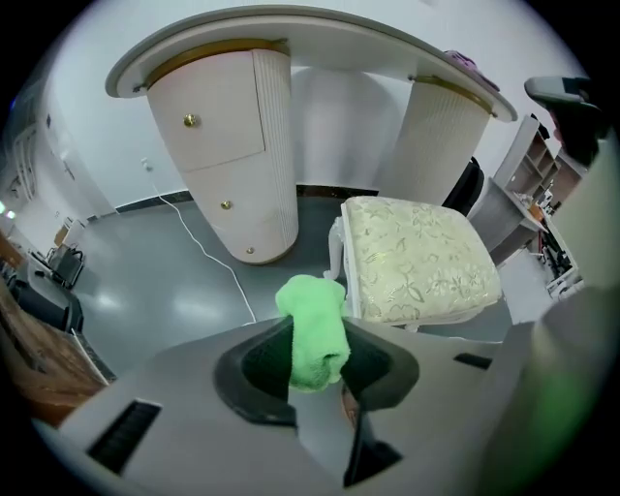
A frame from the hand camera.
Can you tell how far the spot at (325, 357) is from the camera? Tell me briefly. 8.6 cm.
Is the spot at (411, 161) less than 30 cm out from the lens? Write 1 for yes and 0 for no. 0
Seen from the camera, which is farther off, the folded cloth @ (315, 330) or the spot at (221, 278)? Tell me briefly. Looks like the spot at (221, 278).
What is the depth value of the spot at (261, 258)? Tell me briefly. Roughly 58.9 cm from the viewpoint.
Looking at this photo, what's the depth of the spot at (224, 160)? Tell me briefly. It's roughly 26.4 cm from the lens.
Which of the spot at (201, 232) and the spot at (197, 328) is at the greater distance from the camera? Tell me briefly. The spot at (201, 232).
